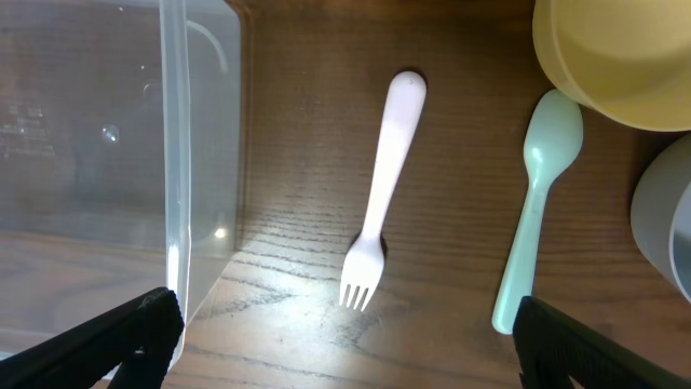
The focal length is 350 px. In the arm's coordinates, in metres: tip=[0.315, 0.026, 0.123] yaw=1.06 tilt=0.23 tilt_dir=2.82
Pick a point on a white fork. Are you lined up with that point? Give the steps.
White fork: pixel (363, 265)
Spot straight below the gripper: (352, 206)
Offset right in the picture ≈ 0.007 m
Offset up in the picture ≈ -0.037 m
Picture right, in the arm's axes = (cos(yaw), sin(yaw)) = (cos(1.06), sin(1.06)) = (0.489, 0.872)
Picture up, in the arm's axes = (-sin(yaw), cos(yaw)) = (-0.872, 0.489)
Move = offset right · picture right + offset up · picture up = 0.007 · (0.489, 0.872) + (-0.037) · (-0.872, 0.489) = (0.036, -0.012) m
Goal = tip + move = (0.315, 0.026) + (0.036, -0.012) = (0.351, 0.014) m
Distance to move = √(0.036² + (-0.012)²) = 0.038 m
Lined up (within 0.02 m)? 0.038 ≥ 0.02, so no
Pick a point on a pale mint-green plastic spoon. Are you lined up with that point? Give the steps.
Pale mint-green plastic spoon: pixel (553, 144)
Spot straight below the gripper: (352, 206)
Offset right in the picture ≈ 0.117 m
Offset up in the picture ≈ 0.041 m
Picture right, in the arm's axes = (cos(yaw), sin(yaw)) = (cos(1.06), sin(1.06)) = (0.489, 0.872)
Picture up, in the arm's axes = (-sin(yaw), cos(yaw)) = (-0.872, 0.489)
Move = offset right · picture right + offset up · picture up = 0.117 · (0.489, 0.872) + 0.041 · (-0.872, 0.489) = (0.021, 0.122) m
Goal = tip + move = (0.315, 0.026) + (0.021, 0.122) = (0.336, 0.148) m
Distance to move = √(0.021² + 0.122²) = 0.124 m
Lined up (within 0.02 m)? 0.124 ≥ 0.02, so no
